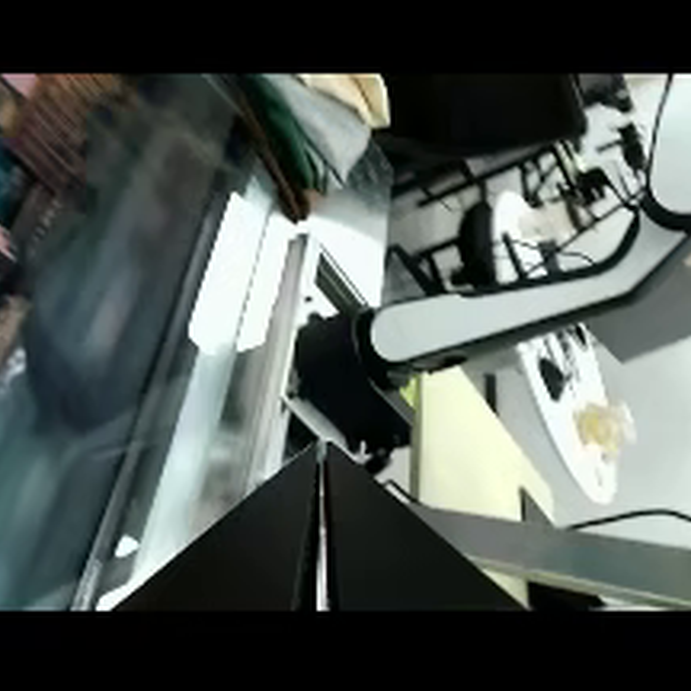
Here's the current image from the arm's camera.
point column 206, row 452 camera range (mm)	645
true distance point column 206, row 452 to point column 62, row 497 (mm)	150
point column 372, row 388 distance to camera (mm)	736
point column 513, row 452 or point column 193, row 222 in front	point column 193, row 222
point column 71, row 283 observed depth (mm)	575
closer: point column 62, row 497 or point column 183, row 455	point column 62, row 497
